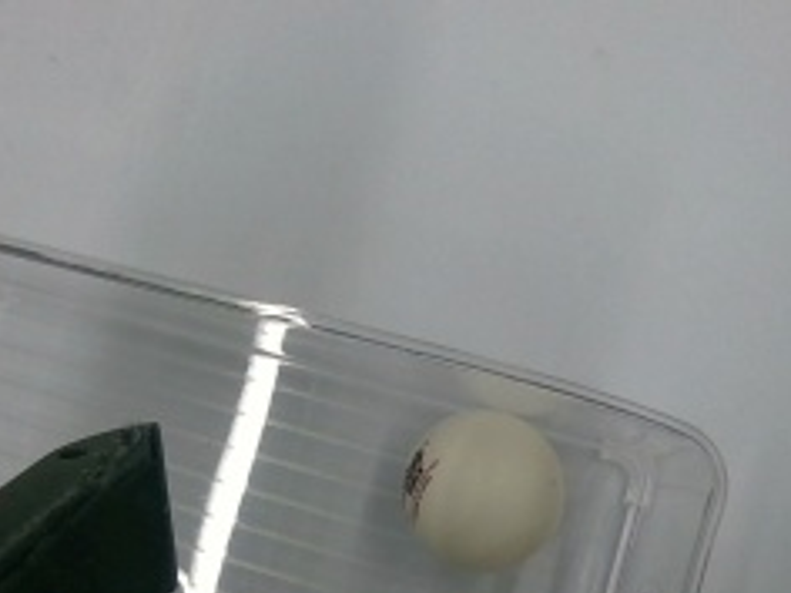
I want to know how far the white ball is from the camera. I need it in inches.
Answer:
~7 inches.
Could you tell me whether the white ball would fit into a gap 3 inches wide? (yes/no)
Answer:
Yes.
